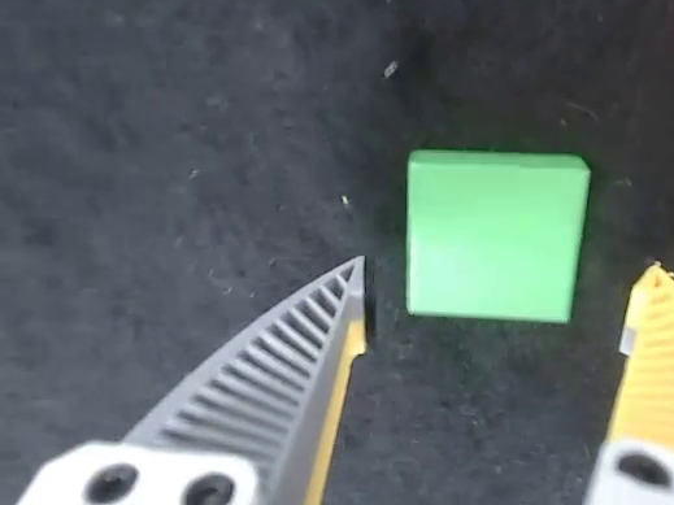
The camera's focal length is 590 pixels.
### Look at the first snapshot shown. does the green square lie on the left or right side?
Right

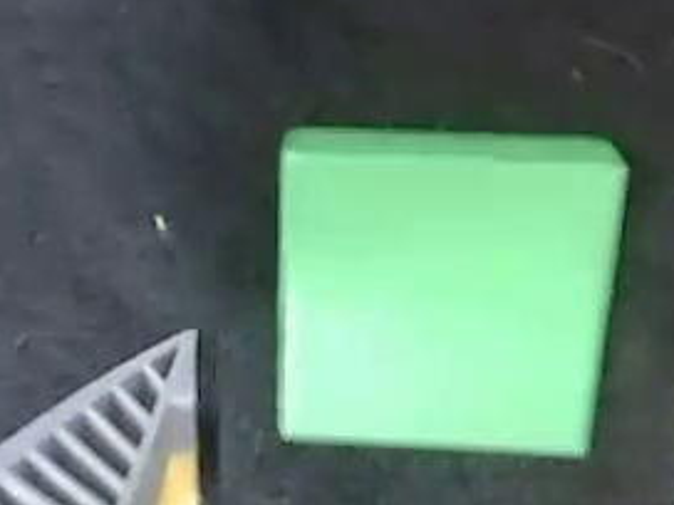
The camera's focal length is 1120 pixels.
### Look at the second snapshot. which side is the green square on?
Right

